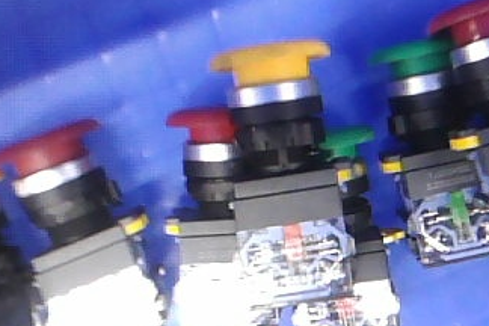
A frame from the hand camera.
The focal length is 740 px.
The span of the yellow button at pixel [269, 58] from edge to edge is 12 mm.
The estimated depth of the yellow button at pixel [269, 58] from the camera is 213 mm.
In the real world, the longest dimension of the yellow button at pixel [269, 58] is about 33 mm.
